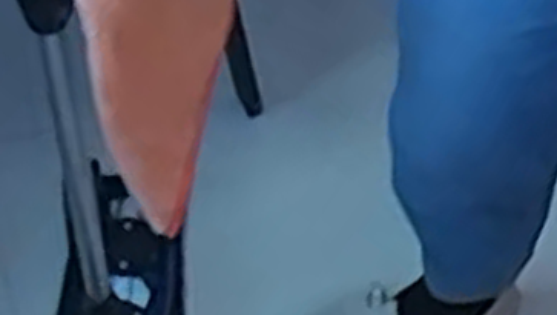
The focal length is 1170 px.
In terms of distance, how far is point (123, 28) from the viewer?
68.5 cm

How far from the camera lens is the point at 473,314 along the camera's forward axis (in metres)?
1.237

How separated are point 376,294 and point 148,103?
0.601m

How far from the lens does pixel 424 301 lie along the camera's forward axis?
4.065 feet

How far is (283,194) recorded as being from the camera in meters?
1.390

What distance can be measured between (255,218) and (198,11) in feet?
2.186

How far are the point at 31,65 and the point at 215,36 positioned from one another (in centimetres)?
87.0

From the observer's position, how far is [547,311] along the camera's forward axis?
1311mm

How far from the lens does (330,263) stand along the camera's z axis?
132.3 cm

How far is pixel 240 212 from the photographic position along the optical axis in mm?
1367

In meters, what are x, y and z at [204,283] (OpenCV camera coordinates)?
(-0.082, 0.140, 1.308)

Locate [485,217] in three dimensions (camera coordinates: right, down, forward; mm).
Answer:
(168, 48, 966)

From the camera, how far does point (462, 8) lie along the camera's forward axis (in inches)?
29.51

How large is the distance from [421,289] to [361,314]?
87mm

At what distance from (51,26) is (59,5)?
0.027 m

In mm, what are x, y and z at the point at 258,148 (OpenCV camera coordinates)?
(-25, -11, 1423)

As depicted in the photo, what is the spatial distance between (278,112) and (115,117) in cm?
75.6

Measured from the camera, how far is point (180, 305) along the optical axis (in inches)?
51.17
